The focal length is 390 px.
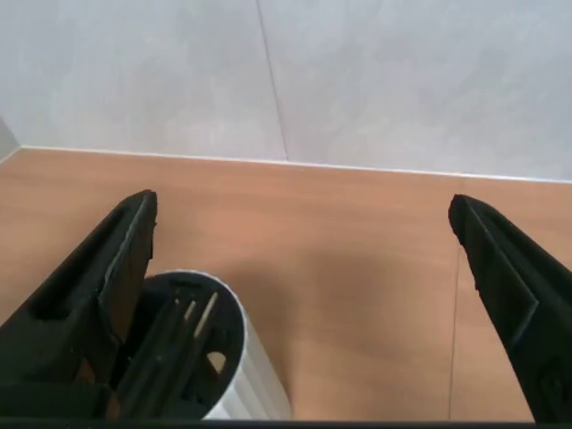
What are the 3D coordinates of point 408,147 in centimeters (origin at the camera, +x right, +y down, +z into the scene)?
(20.2, -11.2, 64.6)

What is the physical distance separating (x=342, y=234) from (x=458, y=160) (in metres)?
0.223

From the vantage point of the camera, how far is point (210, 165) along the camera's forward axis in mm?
849

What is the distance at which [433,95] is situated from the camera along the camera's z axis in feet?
1.888

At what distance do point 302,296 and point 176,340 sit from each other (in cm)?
27.8

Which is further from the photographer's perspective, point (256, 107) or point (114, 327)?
point (256, 107)

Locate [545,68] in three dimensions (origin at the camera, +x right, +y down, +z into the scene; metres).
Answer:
(0.334, -0.189, 0.503)

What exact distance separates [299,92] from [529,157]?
0.369m

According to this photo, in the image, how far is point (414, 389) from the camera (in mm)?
431

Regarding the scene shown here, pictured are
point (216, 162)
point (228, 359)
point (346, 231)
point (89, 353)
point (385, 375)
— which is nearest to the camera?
point (89, 353)

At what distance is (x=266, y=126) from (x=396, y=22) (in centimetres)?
28.6

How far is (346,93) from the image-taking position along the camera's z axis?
619mm

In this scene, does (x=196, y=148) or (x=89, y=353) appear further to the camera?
(x=196, y=148)

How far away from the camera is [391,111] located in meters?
0.613

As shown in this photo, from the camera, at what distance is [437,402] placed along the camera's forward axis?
0.416m

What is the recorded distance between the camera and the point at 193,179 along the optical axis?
0.830 meters

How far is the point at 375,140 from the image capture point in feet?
2.159

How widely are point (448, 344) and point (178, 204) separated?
545 millimetres

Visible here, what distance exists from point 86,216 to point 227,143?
0.340 meters

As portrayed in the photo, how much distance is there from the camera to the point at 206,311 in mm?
312

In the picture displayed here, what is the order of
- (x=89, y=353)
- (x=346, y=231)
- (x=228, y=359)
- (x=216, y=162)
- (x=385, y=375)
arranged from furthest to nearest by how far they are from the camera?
1. (x=216, y=162)
2. (x=346, y=231)
3. (x=385, y=375)
4. (x=228, y=359)
5. (x=89, y=353)

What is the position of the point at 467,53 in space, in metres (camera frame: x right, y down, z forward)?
(0.243, -0.217, 0.521)

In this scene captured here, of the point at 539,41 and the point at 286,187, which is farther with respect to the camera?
the point at 286,187
